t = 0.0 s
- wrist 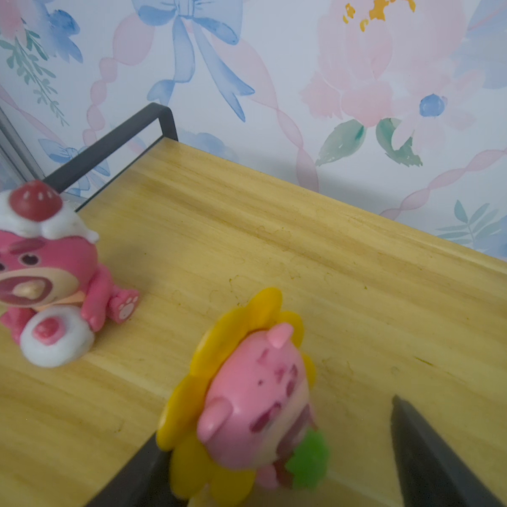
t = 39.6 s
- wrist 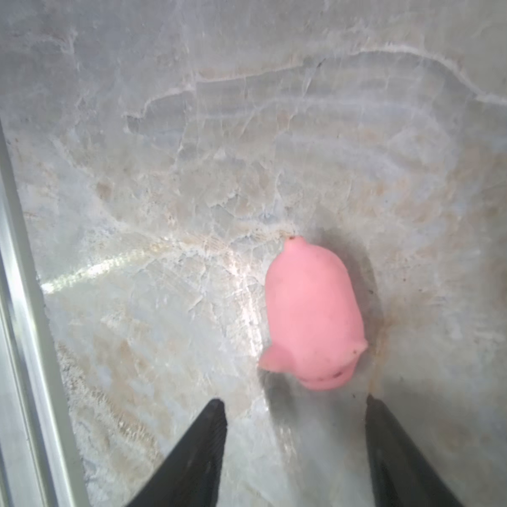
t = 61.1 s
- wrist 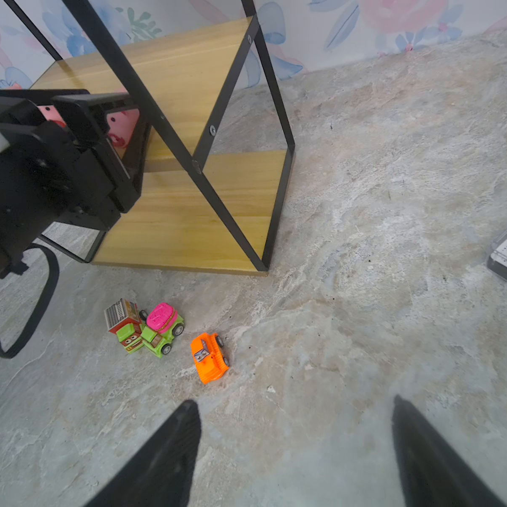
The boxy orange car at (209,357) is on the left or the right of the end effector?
Left.
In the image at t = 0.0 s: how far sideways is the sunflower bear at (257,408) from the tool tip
Left 0.8cm.
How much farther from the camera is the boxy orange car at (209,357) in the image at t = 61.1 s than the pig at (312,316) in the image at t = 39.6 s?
20.5cm.
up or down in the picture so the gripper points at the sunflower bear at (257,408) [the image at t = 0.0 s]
Up.
